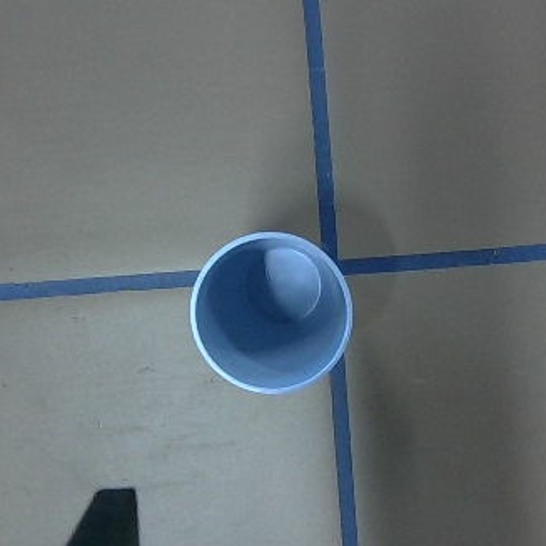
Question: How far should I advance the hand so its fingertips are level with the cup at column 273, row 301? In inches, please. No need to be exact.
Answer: 13 in

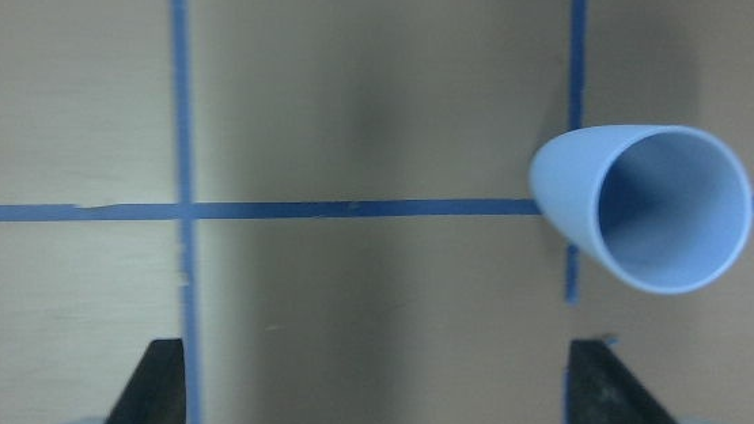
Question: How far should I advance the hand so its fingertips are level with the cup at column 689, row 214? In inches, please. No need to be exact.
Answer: 7 in

